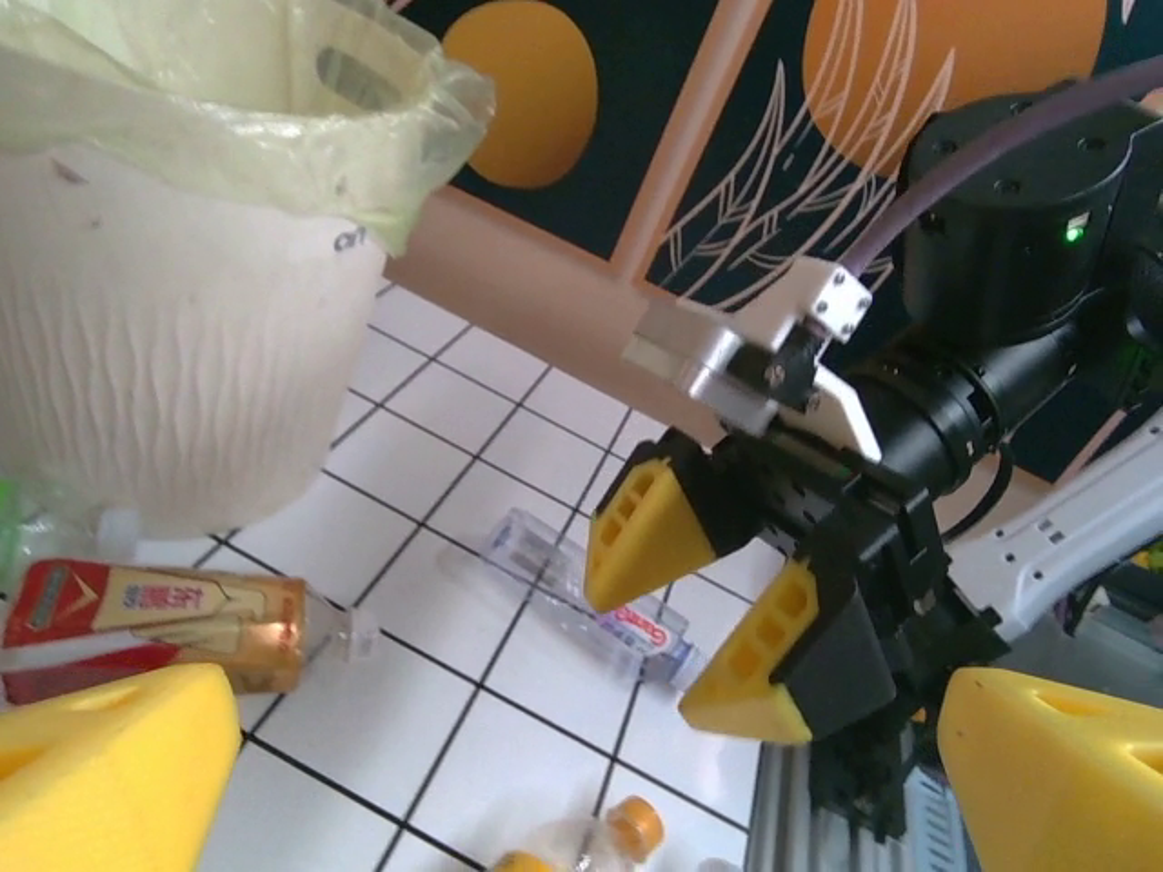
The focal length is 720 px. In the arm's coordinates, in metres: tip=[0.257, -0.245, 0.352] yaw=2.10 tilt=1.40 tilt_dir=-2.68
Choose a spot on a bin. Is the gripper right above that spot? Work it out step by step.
Bin: pixel (164, 364)
Spot straight below the gripper: below the picture
Error right in the picture: about -0.171 m
Error up in the picture: about 0.272 m
Picture right, in the arm's axes = (cos(yaw), sin(yaw)) = (cos(2.10), sin(2.10)) = (-0.505, 0.863)
Picture up, in the arm's axes = (-sin(yaw), cos(yaw)) = (-0.863, -0.505)
Move = error right * picture right + error up * picture up = -0.171 * (-0.505, 0.863) + 0.272 * (-0.863, -0.505) = (-0.148, -0.285) m
Goal = tip + move = (0.257, -0.245) + (-0.148, -0.285) = (0.109, -0.530) m
Length of the move = sqrt((-0.148)^2 + (-0.285)^2) = 0.321 m
Lined up (within 0.02 m)? 0.321 >= 0.02, so no
